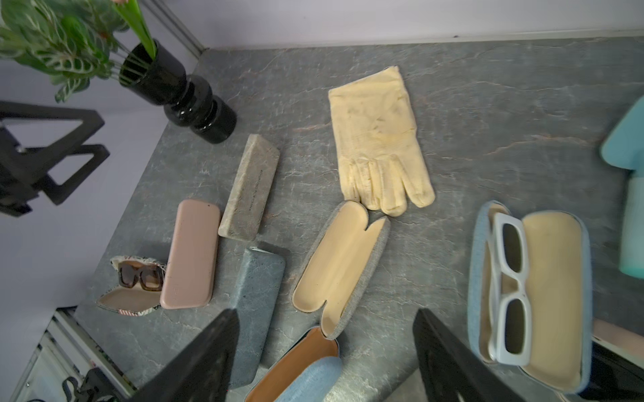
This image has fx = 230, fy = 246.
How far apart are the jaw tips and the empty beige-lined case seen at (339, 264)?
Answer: 23.6 centimeters.
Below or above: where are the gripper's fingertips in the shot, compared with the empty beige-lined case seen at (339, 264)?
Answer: Below.
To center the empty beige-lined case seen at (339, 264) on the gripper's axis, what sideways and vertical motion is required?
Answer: Right by 2.2 centimeters, down by 14.1 centimeters.
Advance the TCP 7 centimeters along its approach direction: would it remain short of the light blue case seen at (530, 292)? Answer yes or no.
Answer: Yes.
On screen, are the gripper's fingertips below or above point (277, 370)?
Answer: Above.
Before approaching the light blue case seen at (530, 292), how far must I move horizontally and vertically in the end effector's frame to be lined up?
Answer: Right by 22.6 centimeters, down by 11.1 centimeters.
